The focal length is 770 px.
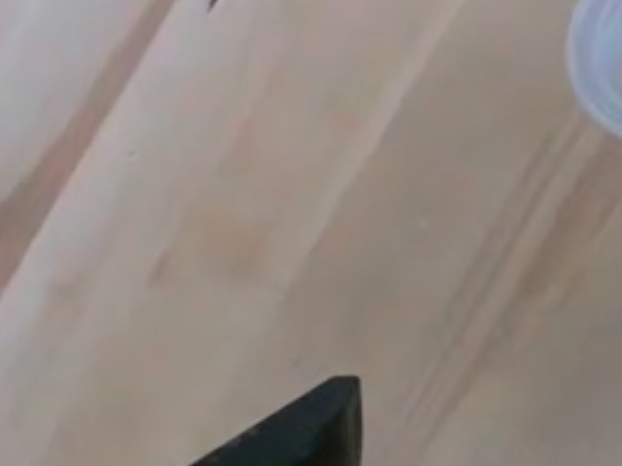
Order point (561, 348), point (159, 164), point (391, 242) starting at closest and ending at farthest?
point (561, 348), point (391, 242), point (159, 164)

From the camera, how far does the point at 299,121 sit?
0.882ft

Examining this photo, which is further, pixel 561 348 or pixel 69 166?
pixel 69 166

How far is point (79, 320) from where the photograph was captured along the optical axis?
289mm

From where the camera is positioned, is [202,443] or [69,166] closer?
[202,443]

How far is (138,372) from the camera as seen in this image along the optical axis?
0.281m

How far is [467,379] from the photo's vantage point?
9.62 inches

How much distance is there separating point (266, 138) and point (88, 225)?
7.0cm

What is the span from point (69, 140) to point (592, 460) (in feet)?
0.690

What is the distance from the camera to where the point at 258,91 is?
0.274 m

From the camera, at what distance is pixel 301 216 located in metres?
0.266

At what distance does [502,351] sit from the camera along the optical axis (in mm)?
241

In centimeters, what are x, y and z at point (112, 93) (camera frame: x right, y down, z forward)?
(-6.6, -4.8, 29.1)

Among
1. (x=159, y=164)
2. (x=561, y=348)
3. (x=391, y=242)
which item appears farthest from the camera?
(x=159, y=164)

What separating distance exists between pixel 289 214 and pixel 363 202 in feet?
0.084

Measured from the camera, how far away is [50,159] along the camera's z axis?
0.297 metres

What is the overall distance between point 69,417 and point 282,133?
124mm

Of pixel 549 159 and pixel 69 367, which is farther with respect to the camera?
pixel 69 367

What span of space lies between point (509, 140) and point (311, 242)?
7.5 centimetres

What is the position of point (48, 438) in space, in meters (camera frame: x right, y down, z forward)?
(-0.089, 0.073, 0.290)

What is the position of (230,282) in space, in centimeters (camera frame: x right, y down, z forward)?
(-2.6, 1.7, 27.3)

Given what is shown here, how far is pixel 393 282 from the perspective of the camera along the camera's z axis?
0.255 meters

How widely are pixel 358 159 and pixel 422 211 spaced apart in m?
0.028
